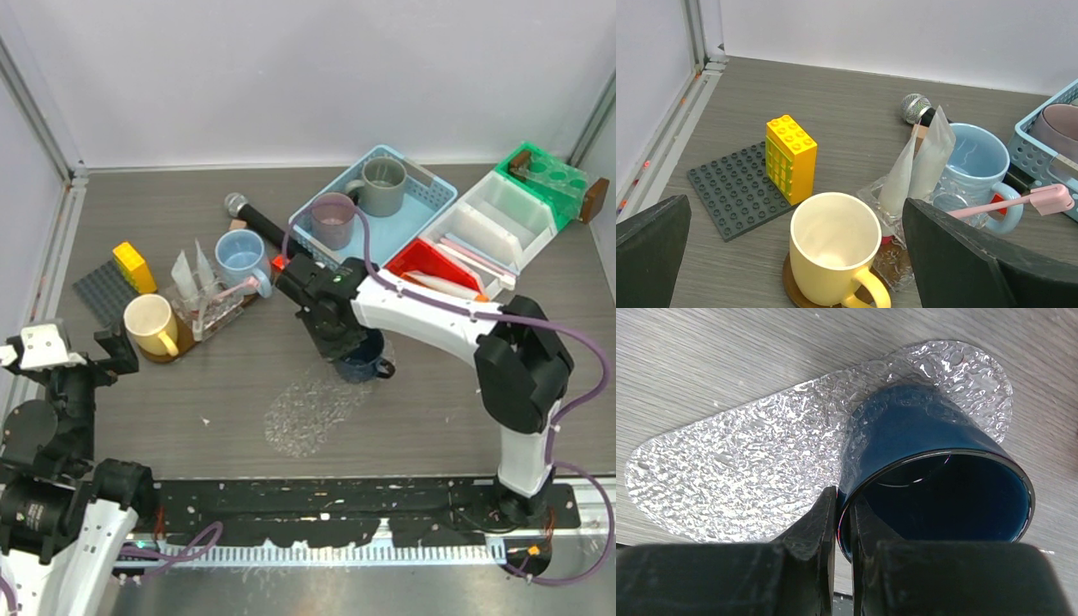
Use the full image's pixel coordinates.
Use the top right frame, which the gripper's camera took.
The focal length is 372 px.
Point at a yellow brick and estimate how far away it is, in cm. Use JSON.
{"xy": [791, 154], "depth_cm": 42.7}
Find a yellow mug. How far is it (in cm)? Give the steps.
Pixel: (837, 244)
Edge pixels: (826, 192), (843, 307)
Apparent size = sqrt((843 - 826)**2 + (307 - 192)**2) = 116 px
Real size ~ 11.4 cm
Distance from the camera = focal length * real size / apparent size = 372 * 11.4 / 116 = 36.6 cm
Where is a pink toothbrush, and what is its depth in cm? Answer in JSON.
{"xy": [1050, 200], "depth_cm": 30.9}
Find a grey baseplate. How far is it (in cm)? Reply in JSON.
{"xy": [738, 189], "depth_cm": 50.4}
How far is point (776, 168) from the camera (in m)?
0.48
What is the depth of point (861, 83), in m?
0.71
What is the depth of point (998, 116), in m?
0.66
